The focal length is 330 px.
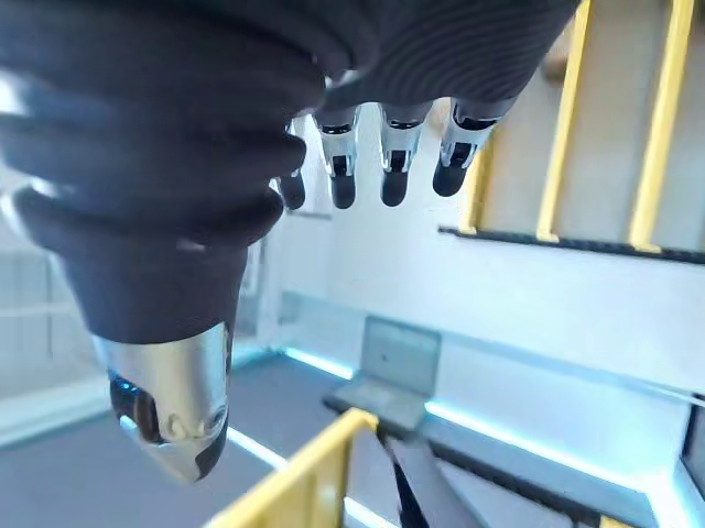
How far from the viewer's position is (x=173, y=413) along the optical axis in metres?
0.122

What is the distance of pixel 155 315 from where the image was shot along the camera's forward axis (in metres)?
0.066

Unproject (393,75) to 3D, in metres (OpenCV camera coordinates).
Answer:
(0.012, -0.049, 0.081)

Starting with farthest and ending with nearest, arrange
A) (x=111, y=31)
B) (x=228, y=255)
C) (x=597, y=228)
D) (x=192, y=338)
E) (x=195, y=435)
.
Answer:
(x=597, y=228)
(x=195, y=435)
(x=192, y=338)
(x=228, y=255)
(x=111, y=31)

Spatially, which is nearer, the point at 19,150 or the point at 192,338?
the point at 19,150

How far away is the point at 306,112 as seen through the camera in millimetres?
63

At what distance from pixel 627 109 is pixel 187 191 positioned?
1787 millimetres

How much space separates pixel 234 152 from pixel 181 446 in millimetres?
124

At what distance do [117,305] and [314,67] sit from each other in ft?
0.181

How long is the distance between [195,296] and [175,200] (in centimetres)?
2.2

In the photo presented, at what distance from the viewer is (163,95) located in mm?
45

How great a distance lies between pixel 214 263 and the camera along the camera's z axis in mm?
65

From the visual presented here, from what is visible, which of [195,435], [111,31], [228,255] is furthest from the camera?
[195,435]

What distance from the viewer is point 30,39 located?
1.52 inches

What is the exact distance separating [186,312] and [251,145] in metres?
0.037

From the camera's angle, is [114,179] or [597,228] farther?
[597,228]

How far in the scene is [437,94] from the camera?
0.282ft

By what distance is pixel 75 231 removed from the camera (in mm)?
52

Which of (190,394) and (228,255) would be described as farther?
(190,394)

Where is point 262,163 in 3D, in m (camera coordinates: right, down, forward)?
(-0.014, -0.019, 0.057)

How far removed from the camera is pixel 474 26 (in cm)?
6.7

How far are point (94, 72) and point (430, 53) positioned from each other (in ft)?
0.210

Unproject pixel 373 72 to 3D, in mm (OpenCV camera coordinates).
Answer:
(7, -49, 80)
